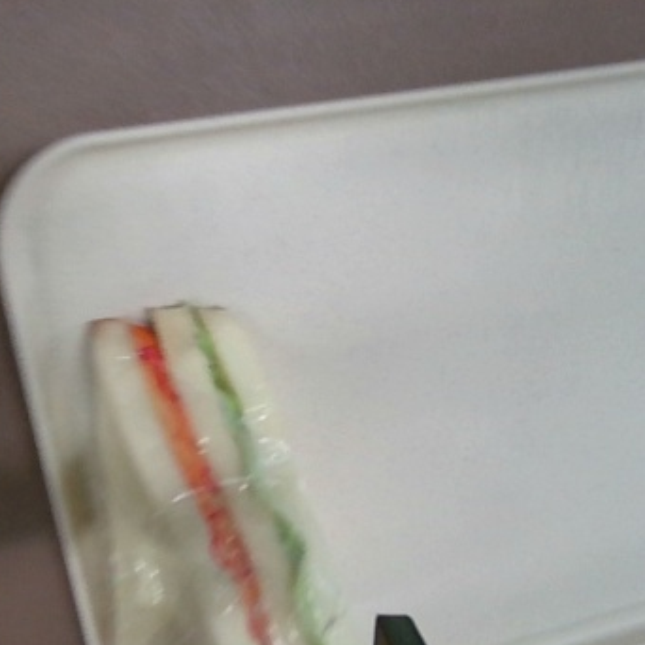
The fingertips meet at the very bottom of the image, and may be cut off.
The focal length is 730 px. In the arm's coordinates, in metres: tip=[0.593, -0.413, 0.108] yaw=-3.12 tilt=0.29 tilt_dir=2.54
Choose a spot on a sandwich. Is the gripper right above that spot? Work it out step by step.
Sandwich: at (223, 568)
Going straight down, the gripper lands at: (117, 460)
Gap right in the image ≈ 0.023 m
Gap up in the image ≈ -0.012 m
Image right, in the arm's axes = (cos(yaw), sin(yaw)) = (cos(-3.12), sin(-3.12)) = (-1.000, -0.022)
Image up, in the arm's axes = (-sin(yaw), cos(yaw)) = (0.022, -1.000)
Move = gap right × image right + gap up × image up = 0.023 × (-1.000, -0.022) + (-0.012) × (0.022, -1.000) = (-0.023, 0.011) m
Target = tip + move = (0.593, -0.413) + (-0.023, 0.011) = (0.570, -0.402) m
Distance to move = √((-0.023)² + 0.011²) = 0.025 m
Lined up (within 0.02 m)? 0.025 ≥ 0.02, so no
